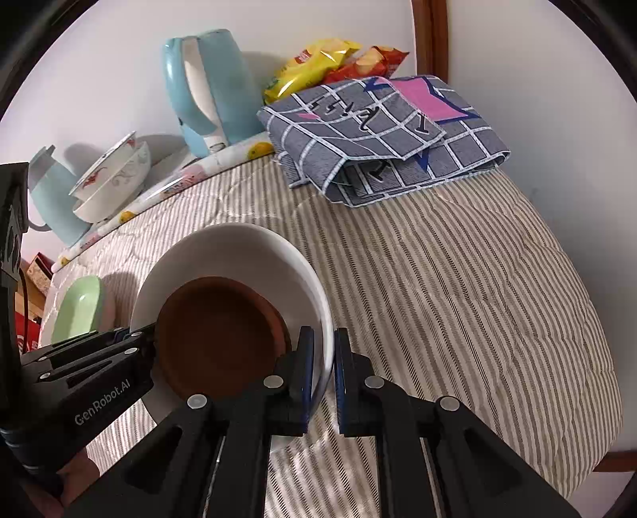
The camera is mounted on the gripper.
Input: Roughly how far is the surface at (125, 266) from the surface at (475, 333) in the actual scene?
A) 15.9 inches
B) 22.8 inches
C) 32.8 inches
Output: A
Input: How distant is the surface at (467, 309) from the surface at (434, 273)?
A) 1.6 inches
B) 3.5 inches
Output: A
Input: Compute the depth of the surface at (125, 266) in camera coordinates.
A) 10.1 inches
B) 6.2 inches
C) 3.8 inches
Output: A
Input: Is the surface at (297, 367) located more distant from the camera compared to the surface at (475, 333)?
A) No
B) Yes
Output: A
